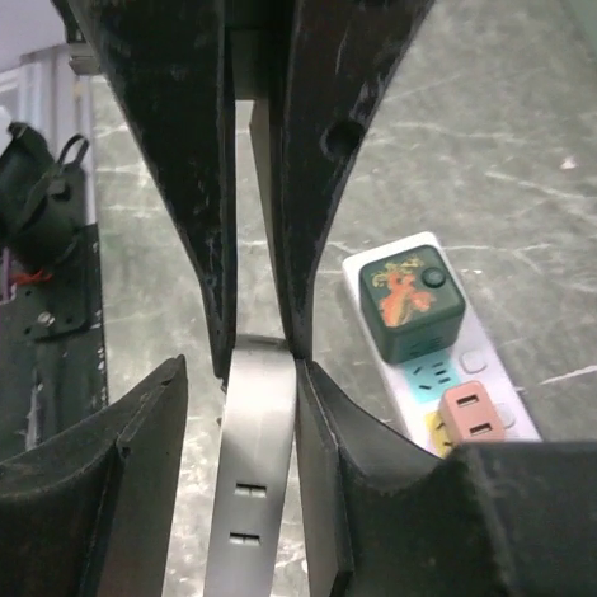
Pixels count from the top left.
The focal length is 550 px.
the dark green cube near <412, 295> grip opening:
0.061 metres
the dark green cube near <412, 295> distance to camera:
0.355 metres
